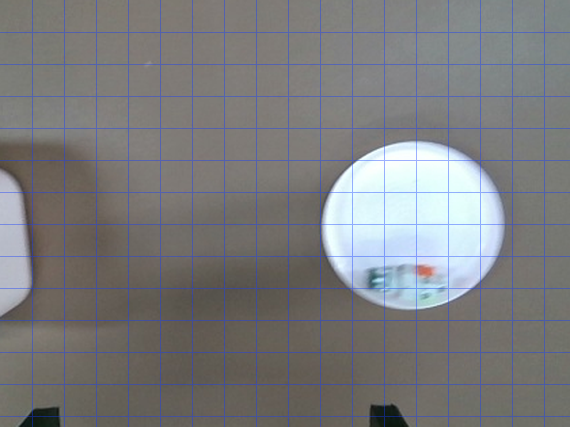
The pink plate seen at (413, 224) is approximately 19 cm in width.
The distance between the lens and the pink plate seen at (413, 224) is 58 cm.
